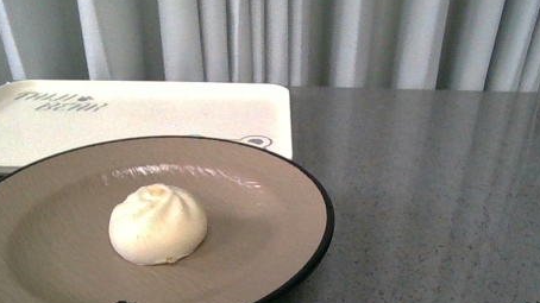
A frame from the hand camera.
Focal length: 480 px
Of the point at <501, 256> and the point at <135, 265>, the point at <501, 256> is lower.
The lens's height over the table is 19.6 centimetres.
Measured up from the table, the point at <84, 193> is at 3.6 centimetres.
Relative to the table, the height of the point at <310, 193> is 4.8 centimetres.
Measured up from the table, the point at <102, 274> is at 2.1 centimetres.
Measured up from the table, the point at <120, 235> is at 4.3 centimetres.
